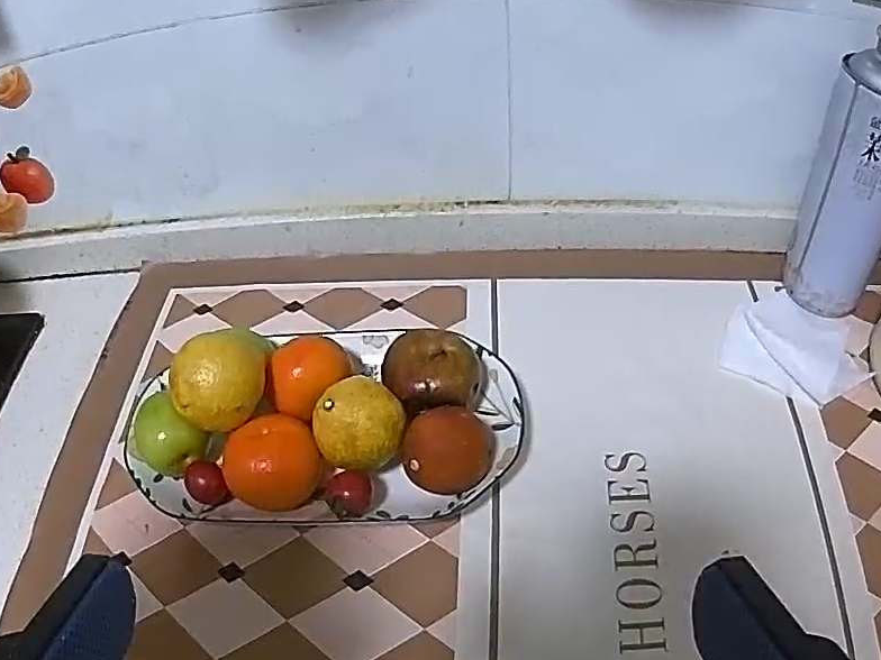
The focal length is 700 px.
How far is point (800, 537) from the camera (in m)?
0.393
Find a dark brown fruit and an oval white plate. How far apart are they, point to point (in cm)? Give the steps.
Dark brown fruit: at (434, 369), depth: about 43.4 cm
Oval white plate: at (507, 394), depth: about 46.5 cm
Offset across the image: about 5.3 cm
Depth offset = 46.5 - 43.4 = 3.1 cm
Straight-line distance = sqrt(offset across the image^2 + depth offset^2) = sqrt(5.3^2 + 3.1^2) = 6.1 cm
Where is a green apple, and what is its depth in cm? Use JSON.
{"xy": [166, 433], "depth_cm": 43.3}
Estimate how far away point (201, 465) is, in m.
0.433
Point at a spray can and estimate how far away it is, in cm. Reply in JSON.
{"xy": [860, 175], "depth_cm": 41.6}
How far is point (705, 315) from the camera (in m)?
0.527
